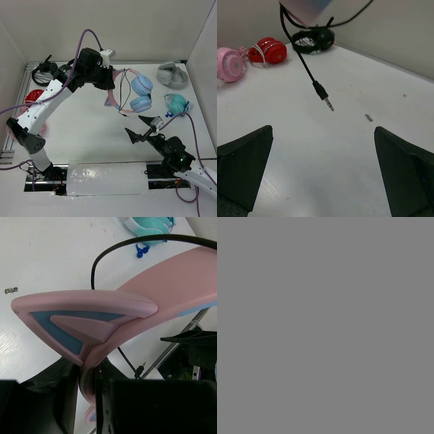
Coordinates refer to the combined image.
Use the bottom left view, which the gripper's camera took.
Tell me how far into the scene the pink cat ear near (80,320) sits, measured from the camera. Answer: The distance between the lens and the pink cat ear near (80,320) is 7.4 centimeters.
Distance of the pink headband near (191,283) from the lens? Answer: Relative to the camera, the pink headband near (191,283) sits at a depth of 7.1 centimeters.
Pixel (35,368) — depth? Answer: The z-distance from the camera to pixel (35,368) is 42.4 centimeters.
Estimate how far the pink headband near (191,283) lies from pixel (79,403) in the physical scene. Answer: Between pixel (79,403) and the pink headband near (191,283), the distance is 45.5 centimeters.
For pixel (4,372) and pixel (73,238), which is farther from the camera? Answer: Of pixel (4,372) and pixel (73,238), the more remote from the camera is pixel (73,238).
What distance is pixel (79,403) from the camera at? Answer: The range from the camera to pixel (79,403) is 46.2 centimeters.
